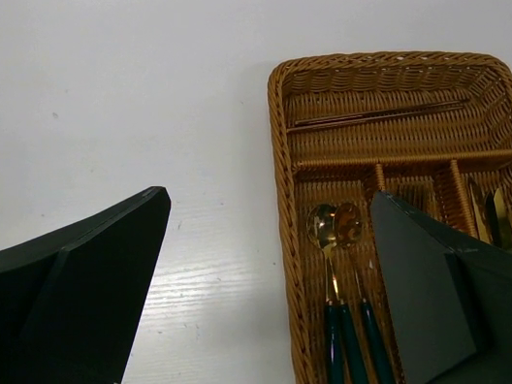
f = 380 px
[request] do i go right to grab the wicker tray at (486, 141)? Return a boolean.
[reply] true
[request] How far off is the wicker tray at (486, 141) from whoever took this picture in m? Leave out the unit.
[reply] 0.47
